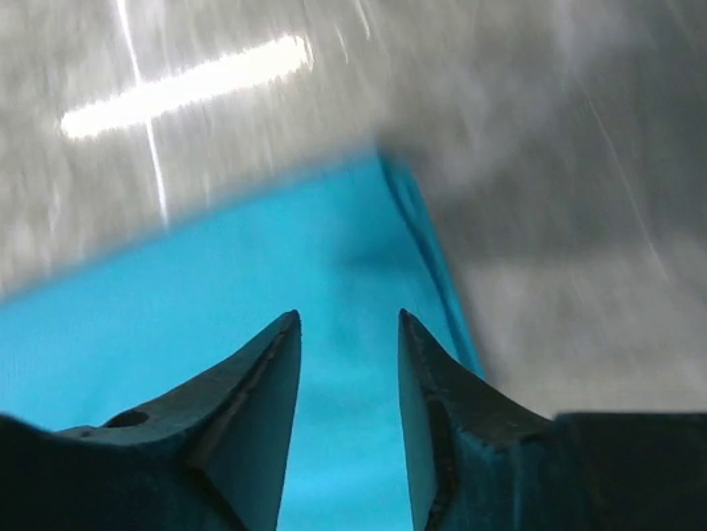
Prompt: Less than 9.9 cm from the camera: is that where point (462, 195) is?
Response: No

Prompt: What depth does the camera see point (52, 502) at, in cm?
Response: ~4.2 cm

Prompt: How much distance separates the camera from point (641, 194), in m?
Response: ~0.149 m

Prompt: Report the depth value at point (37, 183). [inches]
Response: ~6.9 in

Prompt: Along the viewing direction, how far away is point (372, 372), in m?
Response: ~0.192 m

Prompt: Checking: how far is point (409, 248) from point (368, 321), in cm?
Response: ~3.2 cm

